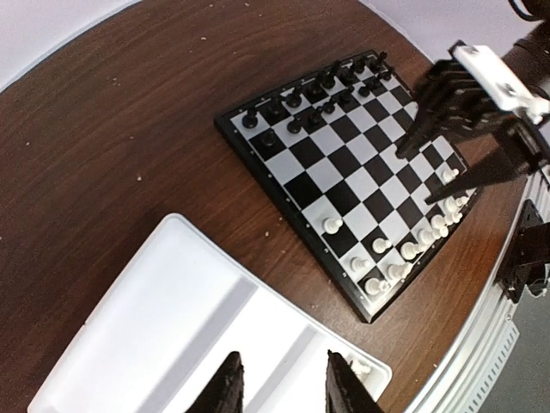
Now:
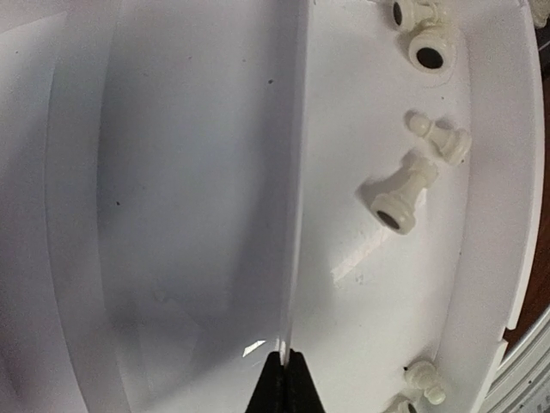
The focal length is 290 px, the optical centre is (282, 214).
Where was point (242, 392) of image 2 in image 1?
out of view
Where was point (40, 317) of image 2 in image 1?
out of view
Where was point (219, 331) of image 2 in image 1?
out of view
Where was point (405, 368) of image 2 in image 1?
out of view
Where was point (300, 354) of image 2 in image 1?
on the gripper
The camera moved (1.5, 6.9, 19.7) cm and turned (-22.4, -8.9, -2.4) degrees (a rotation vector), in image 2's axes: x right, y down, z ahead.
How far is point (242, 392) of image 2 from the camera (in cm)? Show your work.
Match in image 1: out of view, so can't triangulate
Depth ≈ 11.2 cm
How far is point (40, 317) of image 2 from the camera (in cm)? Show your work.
Match in image 1: out of view, so can't triangulate
Depth ≈ 10.7 cm
